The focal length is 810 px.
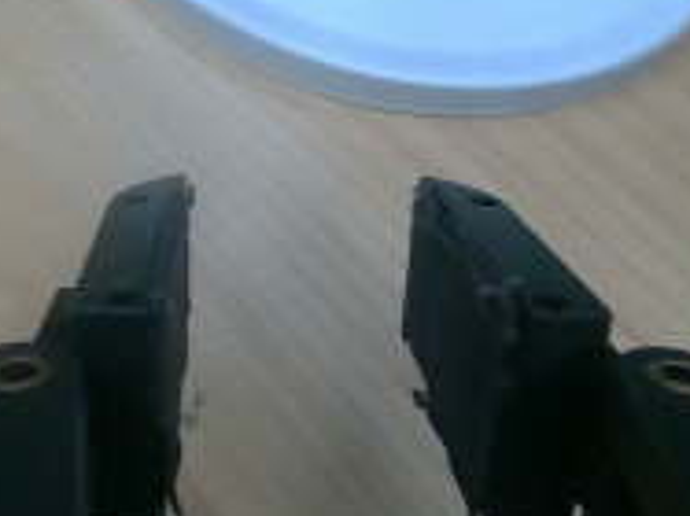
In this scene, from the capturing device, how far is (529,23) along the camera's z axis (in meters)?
0.219

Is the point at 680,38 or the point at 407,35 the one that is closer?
the point at 407,35

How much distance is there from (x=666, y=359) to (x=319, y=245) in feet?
0.390

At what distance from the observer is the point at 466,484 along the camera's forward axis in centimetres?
8.6

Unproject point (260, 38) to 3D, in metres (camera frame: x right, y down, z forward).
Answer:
(-0.022, -0.056, 0.199)

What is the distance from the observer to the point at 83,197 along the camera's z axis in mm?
181

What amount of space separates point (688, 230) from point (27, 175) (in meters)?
0.163

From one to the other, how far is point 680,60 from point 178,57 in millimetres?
142

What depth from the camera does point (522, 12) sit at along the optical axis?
0.723 feet

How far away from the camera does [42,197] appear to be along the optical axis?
17.9 cm

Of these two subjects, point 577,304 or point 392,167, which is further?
point 392,167

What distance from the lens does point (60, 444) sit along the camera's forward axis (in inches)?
2.34

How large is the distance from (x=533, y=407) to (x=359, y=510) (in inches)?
3.81

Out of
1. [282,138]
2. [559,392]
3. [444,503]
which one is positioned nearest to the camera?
[559,392]

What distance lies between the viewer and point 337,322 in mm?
183

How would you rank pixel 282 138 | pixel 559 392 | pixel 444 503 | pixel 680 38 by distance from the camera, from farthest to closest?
1. pixel 680 38
2. pixel 282 138
3. pixel 444 503
4. pixel 559 392

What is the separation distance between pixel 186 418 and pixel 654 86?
0.518ft

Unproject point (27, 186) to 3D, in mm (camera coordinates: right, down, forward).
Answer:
(-74, -17, 179)

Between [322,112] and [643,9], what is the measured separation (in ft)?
0.308

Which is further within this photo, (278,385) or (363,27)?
(363,27)

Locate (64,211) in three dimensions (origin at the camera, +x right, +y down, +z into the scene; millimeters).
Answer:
(-65, -11, 179)

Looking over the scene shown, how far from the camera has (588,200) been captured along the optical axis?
0.212 m

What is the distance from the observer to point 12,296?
167mm
